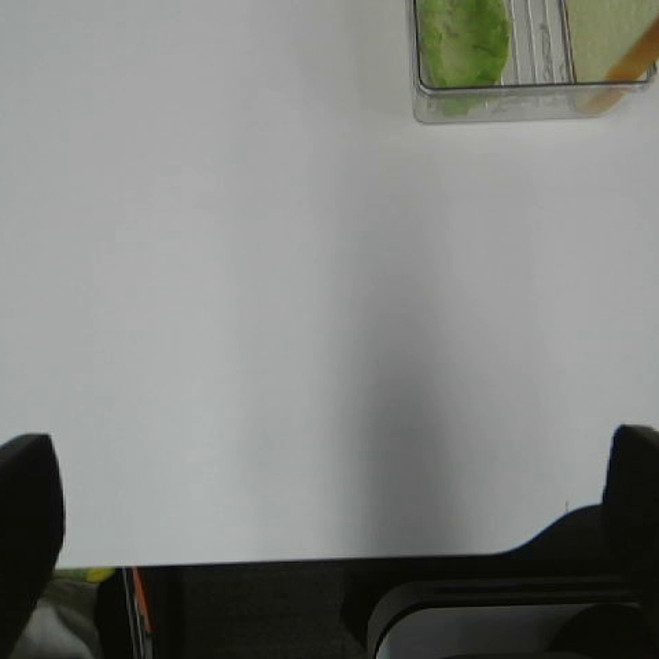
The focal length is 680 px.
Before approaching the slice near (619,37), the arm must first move 159 mm to the right and 73 mm up.
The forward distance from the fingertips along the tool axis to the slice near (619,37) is 291 mm.
